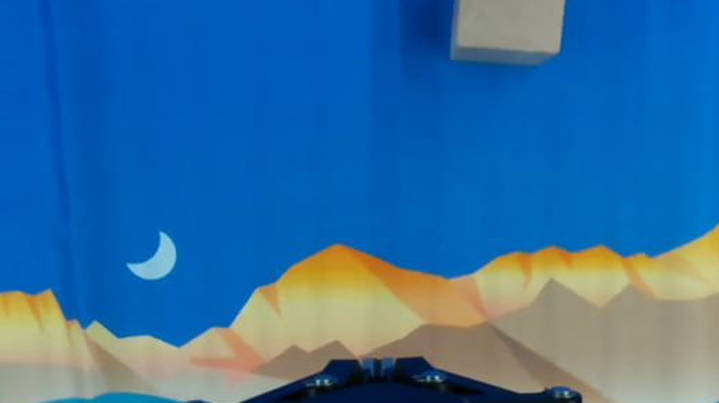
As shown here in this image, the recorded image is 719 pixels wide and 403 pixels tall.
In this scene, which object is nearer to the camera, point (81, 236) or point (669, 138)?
point (669, 138)

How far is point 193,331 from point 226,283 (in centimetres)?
4.3

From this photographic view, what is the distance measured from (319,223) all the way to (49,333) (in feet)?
0.699

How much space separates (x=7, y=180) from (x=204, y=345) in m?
0.182

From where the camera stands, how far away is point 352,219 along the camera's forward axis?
0.441 metres

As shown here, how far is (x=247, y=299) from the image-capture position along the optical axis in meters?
0.452

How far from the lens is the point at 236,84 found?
1.441ft

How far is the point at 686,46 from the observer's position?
41.2 centimetres

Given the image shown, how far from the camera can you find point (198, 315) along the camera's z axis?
0.456 metres

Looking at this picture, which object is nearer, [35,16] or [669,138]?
[669,138]

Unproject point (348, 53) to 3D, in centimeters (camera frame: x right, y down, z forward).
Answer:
(-0.8, -10.1, 43.1)

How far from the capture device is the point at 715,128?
41.5 cm

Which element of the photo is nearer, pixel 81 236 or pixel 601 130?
pixel 601 130

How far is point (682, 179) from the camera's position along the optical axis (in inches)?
16.51

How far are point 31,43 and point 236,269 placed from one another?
0.692 feet

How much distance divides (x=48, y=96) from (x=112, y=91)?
4.6 cm

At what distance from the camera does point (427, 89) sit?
16.87 inches

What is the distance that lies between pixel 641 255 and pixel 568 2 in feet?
0.585

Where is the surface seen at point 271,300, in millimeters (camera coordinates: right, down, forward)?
(-63, 71, 451)

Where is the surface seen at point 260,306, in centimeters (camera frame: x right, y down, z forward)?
(-7.1, 7.5, 45.2)

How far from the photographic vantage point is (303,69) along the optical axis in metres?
0.434
